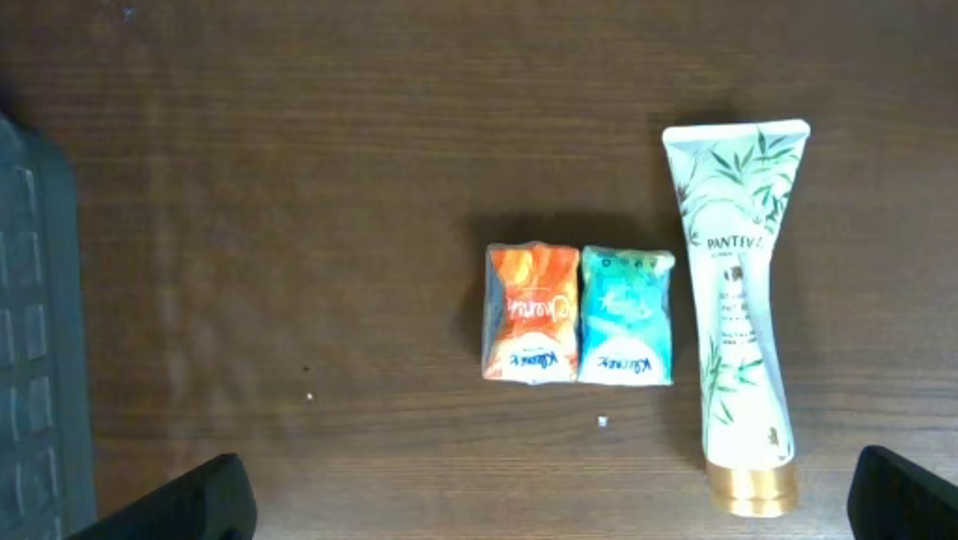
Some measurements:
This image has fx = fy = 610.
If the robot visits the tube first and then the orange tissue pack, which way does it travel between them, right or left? left
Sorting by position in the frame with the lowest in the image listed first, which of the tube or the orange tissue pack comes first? the orange tissue pack
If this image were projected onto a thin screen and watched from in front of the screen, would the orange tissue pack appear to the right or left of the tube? left
